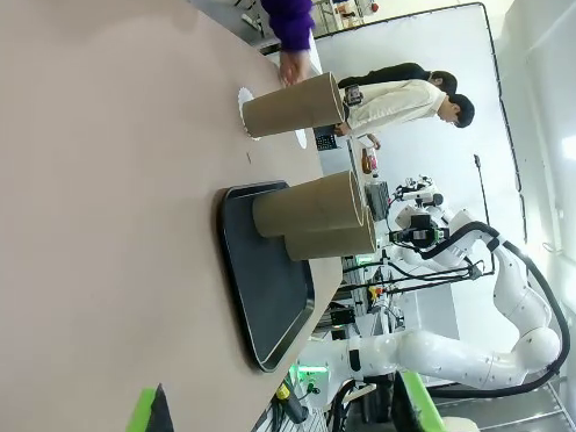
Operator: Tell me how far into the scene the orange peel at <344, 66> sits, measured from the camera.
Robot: No orange peel in view.
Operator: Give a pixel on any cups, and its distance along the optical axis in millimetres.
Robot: <309, 204>, 602 mm
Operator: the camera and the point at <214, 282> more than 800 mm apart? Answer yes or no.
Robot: No.
